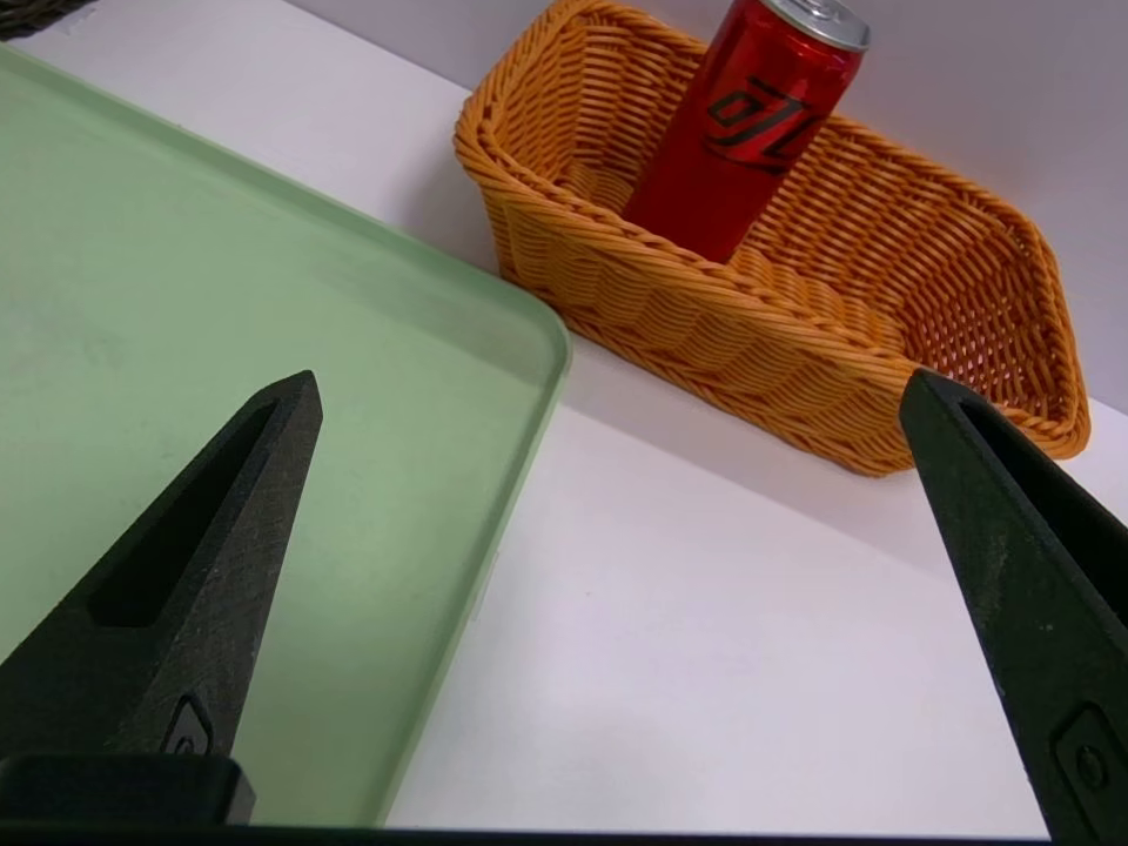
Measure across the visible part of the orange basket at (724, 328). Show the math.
Real span ≈ 29.3 cm
Edges: (468, 99), (1089, 422)
Span in pixels = √((1089 - 468)² + (422 - 99)²) = 700 px
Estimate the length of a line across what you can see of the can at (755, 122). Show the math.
Real span ≈ 5.4 cm
Edges: (689, 87), (806, 150)
Span in pixels = √((806 - 689)² + (150 - 87)²) = 133 px
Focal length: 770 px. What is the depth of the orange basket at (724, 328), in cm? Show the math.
Distance from the camera = focal length · real span / span in pixels = 770 · 29.3 / 700 = 32.2 cm
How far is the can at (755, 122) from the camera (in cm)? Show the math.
Distance from the camera = focal length · real span / span in pixels = 770 · 5.4 / 133 = 31.3 cm
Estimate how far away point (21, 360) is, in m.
0.277
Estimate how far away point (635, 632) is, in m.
0.292
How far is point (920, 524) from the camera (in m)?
0.377
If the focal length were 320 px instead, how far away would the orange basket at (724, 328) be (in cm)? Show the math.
Distance from the camera = focal length · real span / span in pixels = 320 · 29.3 / 700 = 13.4 cm
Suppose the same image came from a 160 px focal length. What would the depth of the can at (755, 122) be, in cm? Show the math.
Distance from the camera = focal length · real span / span in pixels = 160 · 5.4 / 133 = 6.5 cm
